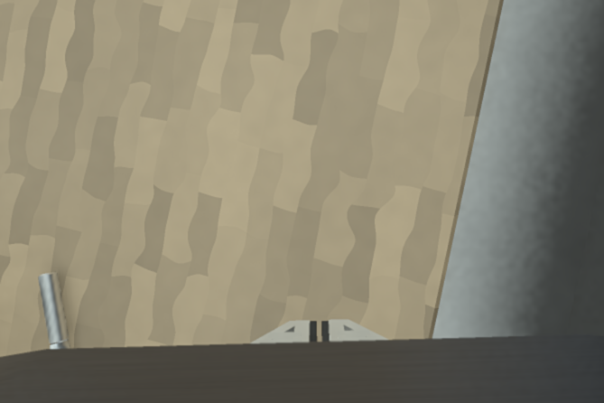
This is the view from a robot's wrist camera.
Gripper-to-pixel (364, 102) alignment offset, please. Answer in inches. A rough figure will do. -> 1 right; 2 up
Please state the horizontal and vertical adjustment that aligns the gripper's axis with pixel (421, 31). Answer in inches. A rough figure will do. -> 2 right; 3 up
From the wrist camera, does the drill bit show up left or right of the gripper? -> left
